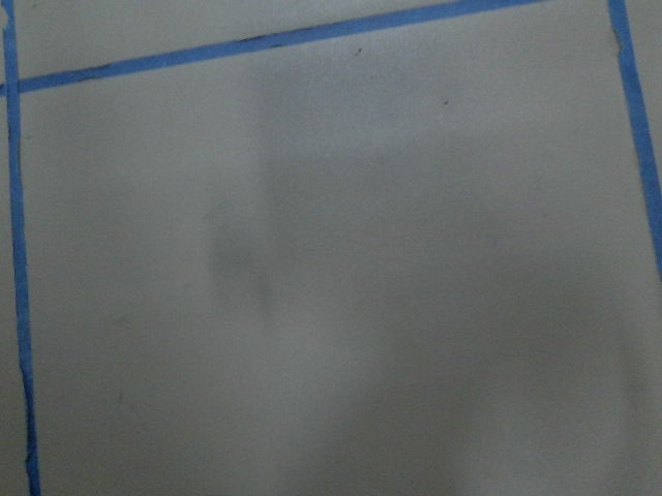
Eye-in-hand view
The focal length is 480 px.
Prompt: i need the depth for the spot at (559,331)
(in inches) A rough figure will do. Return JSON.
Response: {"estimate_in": 11}

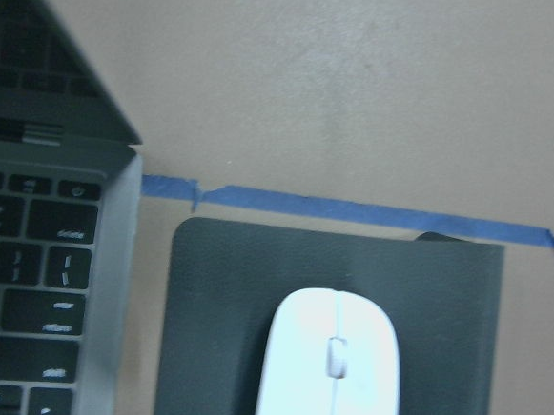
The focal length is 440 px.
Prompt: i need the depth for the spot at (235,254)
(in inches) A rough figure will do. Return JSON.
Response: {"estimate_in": 8}

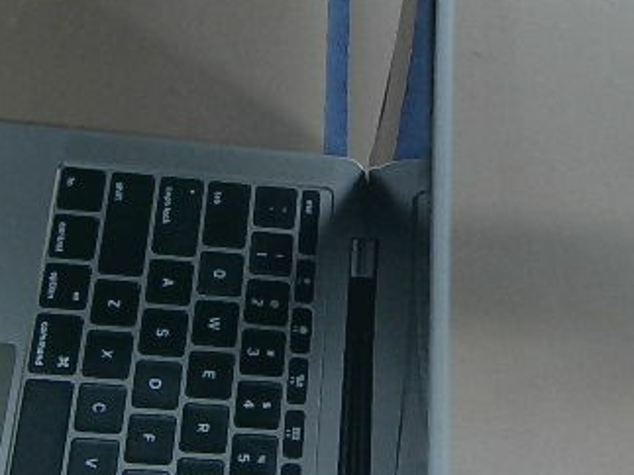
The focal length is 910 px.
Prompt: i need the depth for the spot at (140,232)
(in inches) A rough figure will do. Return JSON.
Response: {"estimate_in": 14}

